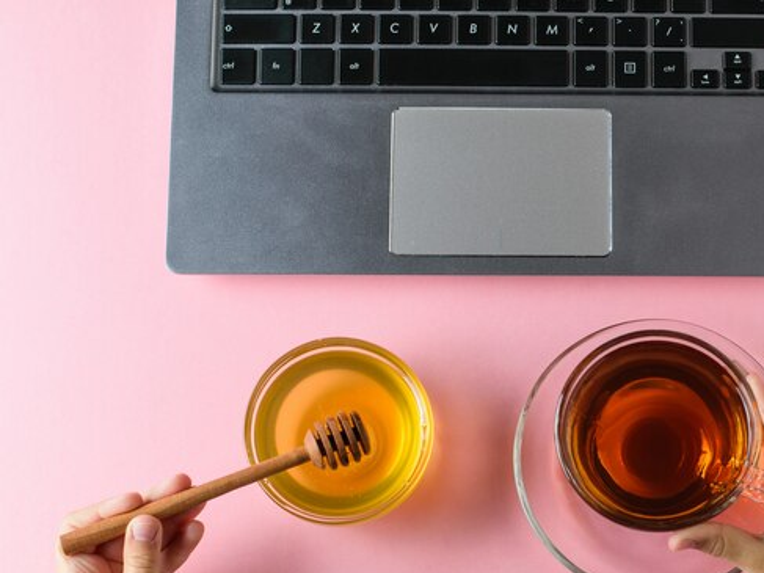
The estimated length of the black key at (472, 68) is 94 millimeters.
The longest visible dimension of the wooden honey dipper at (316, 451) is 154 millimeters.
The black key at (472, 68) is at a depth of 714 millimeters.
